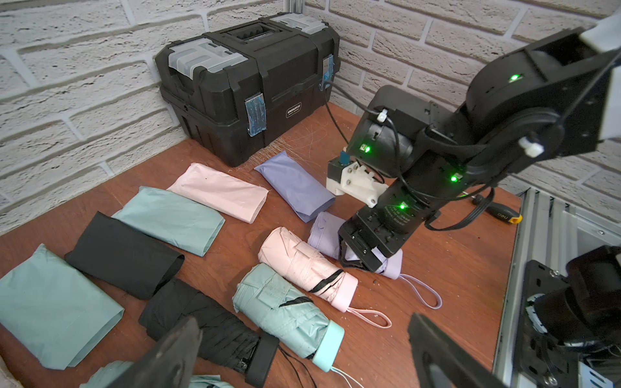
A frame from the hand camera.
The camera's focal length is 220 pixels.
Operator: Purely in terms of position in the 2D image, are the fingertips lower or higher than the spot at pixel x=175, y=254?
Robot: lower
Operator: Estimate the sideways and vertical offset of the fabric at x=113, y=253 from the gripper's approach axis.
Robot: left 290 mm and down 128 mm
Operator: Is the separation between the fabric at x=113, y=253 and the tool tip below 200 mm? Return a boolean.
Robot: false
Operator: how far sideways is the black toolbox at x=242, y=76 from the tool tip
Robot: left 111 mm
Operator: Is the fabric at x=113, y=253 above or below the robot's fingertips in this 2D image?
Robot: above
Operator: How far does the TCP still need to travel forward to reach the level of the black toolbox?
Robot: roughly 372 mm
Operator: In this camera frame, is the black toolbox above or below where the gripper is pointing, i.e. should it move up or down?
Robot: up
